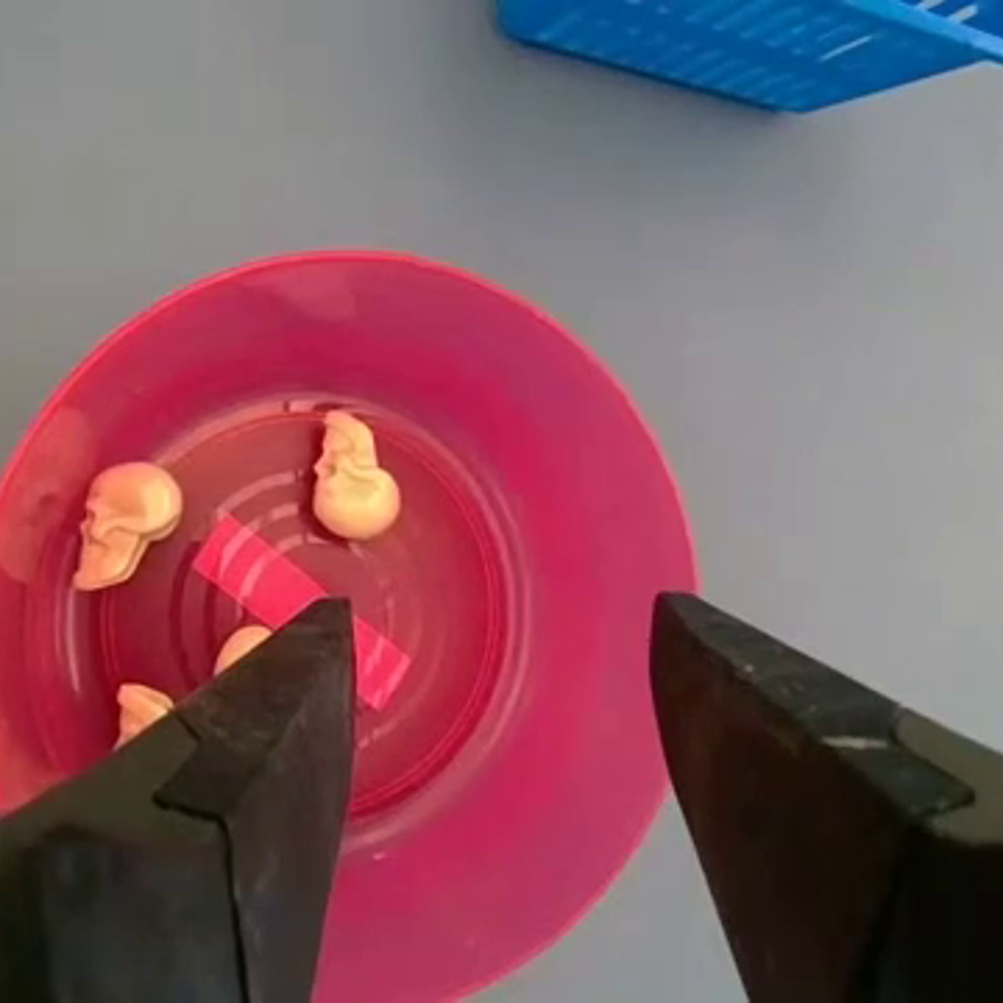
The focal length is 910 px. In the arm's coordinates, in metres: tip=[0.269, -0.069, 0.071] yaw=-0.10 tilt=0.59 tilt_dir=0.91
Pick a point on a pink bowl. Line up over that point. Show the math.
Pink bowl: at (586, 444)
Where the gripper would land: (344, 641)
Gap right in the picture ≈ 0.037 m
Gap up in the picture ≈ 0.037 m
Picture right, in the arm's axes = (cos(yaw), sin(yaw)) = (cos(-0.10), sin(-0.10)) = (0.995, -0.100)
Picture up, in the arm's axes = (-sin(yaw), cos(yaw)) = (0.100, 0.995)
Move = gap right · picture right + gap up · picture up = 0.037 · (0.995, -0.100) + 0.037 · (0.100, 0.995) = (0.041, 0.033) m
Goal = tip + move = (0.269, -0.069) + (0.041, 0.033) = (0.310, -0.036) m
Distance to move = √(0.041² + 0.033²) = 0.053 m
Lined up already (within 0.02 m)? 0.053 ≥ 0.02, so no
